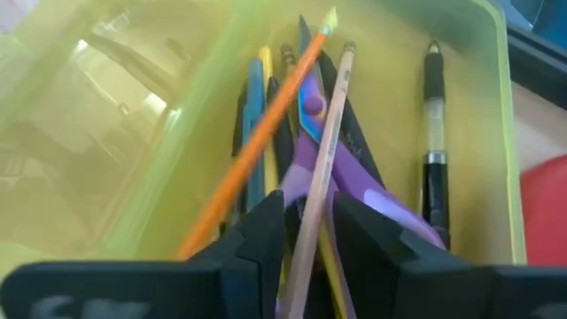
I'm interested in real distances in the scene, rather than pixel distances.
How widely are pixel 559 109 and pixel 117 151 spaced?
0.263 meters

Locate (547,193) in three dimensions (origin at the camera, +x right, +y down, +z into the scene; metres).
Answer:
(0.120, 0.015, 0.127)

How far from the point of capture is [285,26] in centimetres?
20.2

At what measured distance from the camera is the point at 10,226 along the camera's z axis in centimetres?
13.8

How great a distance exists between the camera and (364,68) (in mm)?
187

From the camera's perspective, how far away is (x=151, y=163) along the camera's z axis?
6.09 inches

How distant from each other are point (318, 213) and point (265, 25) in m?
0.155

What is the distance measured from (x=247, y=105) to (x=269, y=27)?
8.8 centimetres

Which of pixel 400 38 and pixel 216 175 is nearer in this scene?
pixel 216 175

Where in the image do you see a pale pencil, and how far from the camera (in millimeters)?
(321,173), 111 millimeters

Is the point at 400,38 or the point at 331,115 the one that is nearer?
the point at 331,115

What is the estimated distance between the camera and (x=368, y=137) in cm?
16.4

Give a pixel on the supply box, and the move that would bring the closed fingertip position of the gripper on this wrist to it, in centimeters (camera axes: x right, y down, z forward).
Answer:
(182, 124), offset (-6.9, -3.9, 5.5)

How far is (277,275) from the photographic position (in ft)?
0.285

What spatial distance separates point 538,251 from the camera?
0.116 meters

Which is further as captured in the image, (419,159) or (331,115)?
(419,159)

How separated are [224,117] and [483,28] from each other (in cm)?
16.0

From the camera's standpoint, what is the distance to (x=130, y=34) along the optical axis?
19.8cm

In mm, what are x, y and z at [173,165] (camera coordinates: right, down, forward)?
(-59, 3, 153)
